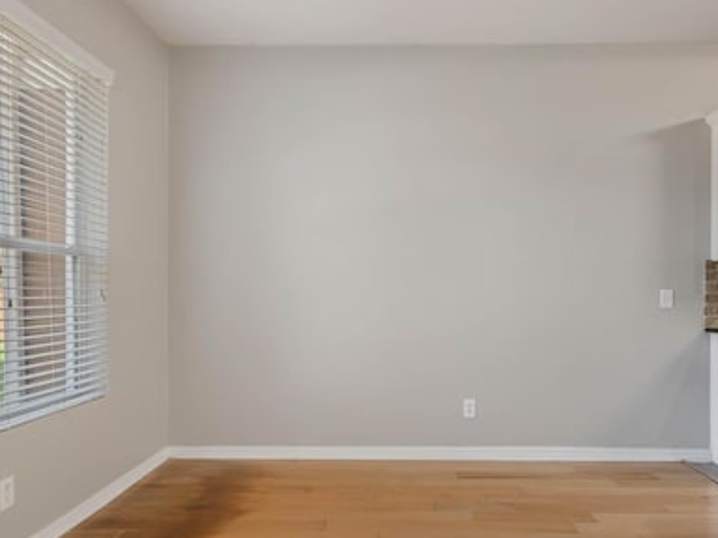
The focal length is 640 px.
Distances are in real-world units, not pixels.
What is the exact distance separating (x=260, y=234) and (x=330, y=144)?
751 millimetres

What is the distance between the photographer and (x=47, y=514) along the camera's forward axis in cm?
287

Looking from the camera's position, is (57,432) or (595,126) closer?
(57,432)

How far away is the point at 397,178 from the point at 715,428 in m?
2.64

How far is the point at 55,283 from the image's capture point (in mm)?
3106

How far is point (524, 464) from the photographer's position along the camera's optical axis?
4034mm

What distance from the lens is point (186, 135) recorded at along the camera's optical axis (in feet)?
14.3

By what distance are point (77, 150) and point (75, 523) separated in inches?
71.9

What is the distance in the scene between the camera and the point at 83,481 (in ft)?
10.4

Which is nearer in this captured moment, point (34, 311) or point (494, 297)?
point (34, 311)

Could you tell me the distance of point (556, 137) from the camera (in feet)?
13.7

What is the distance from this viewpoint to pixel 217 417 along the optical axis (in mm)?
4287

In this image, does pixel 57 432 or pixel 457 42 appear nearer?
pixel 57 432

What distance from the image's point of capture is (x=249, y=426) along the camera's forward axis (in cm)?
426

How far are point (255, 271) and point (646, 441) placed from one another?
2.82 meters

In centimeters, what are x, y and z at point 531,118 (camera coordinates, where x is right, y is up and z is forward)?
(115, 99, 420)

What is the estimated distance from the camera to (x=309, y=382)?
4.24 meters

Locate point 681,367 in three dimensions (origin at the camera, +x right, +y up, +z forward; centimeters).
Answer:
(213, -65, 406)

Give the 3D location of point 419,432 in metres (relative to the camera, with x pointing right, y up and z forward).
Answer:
(0.41, -1.09, 4.17)

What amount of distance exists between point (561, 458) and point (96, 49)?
3651mm

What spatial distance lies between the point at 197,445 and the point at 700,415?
3.34 metres
